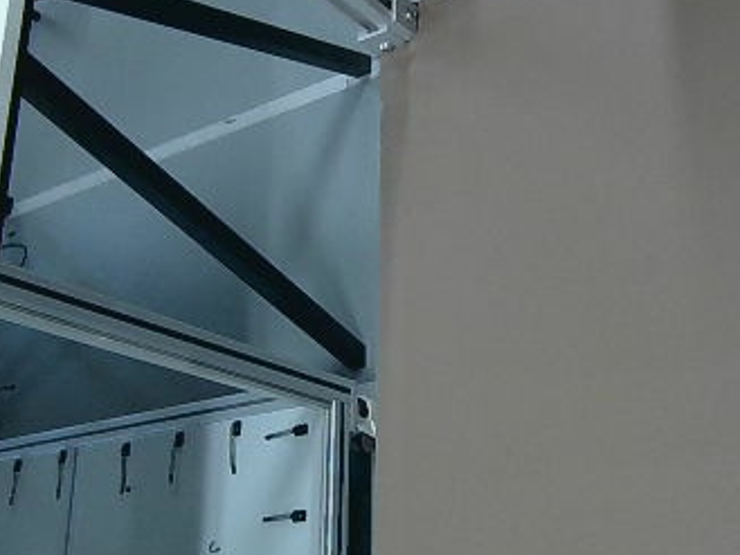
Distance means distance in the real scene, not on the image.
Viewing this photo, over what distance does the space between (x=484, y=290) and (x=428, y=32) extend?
21.6 centimetres

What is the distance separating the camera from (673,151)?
0.615m

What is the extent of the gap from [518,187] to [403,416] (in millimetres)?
168

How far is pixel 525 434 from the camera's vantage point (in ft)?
2.065

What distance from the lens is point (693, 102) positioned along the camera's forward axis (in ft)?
2.019

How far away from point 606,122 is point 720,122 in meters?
0.075

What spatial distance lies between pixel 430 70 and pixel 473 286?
17.4cm

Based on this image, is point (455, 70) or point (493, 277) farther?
point (455, 70)

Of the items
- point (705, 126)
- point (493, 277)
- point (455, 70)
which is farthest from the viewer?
point (455, 70)

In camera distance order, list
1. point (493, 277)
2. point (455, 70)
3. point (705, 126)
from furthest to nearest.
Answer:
point (455, 70) → point (493, 277) → point (705, 126)

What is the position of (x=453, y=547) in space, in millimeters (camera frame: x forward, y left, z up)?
(644, -52, -167)

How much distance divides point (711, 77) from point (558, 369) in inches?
7.76

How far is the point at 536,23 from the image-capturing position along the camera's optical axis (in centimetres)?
71.0

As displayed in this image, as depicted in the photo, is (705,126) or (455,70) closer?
(705,126)

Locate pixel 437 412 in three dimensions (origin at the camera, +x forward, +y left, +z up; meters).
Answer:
(0.672, -0.044, -0.087)

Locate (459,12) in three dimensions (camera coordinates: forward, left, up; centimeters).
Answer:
(75.9, -6.5, 19.2)

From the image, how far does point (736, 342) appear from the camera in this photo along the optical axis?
1.846 feet

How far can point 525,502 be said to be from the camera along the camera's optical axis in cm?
61.9

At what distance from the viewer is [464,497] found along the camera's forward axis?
648 millimetres

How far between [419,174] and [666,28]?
19.3cm

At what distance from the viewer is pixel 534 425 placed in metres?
0.627

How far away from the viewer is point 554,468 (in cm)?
61.1
